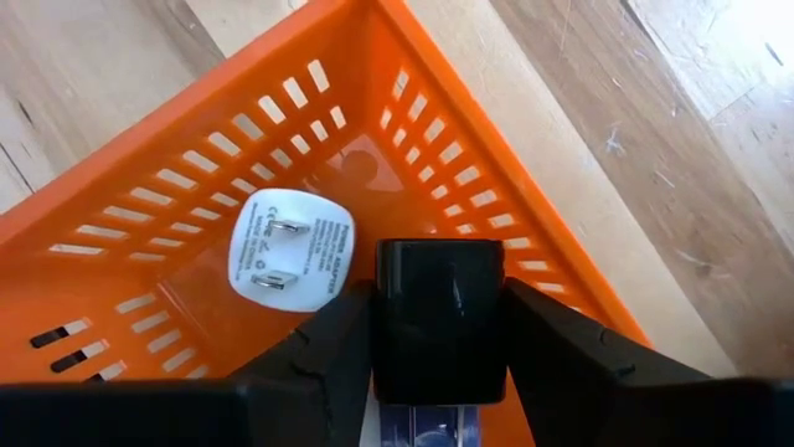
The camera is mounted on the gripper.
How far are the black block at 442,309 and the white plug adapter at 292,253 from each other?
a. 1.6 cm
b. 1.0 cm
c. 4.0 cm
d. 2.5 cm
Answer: c.
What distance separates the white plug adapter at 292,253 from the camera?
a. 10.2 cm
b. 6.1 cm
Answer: a.
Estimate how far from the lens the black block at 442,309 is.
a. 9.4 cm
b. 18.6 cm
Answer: a.
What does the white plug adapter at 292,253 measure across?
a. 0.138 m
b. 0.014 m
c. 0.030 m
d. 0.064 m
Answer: c.
